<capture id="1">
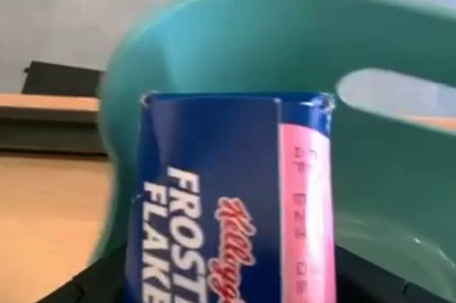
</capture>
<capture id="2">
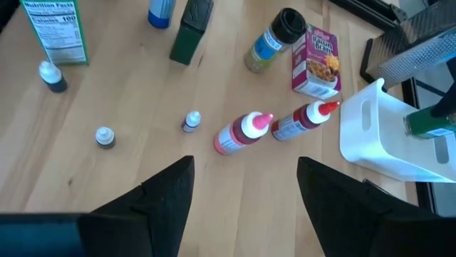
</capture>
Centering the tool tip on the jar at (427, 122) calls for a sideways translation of 336 mm to the right.
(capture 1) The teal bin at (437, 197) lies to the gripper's right.
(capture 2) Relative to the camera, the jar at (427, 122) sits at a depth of 398 mm.
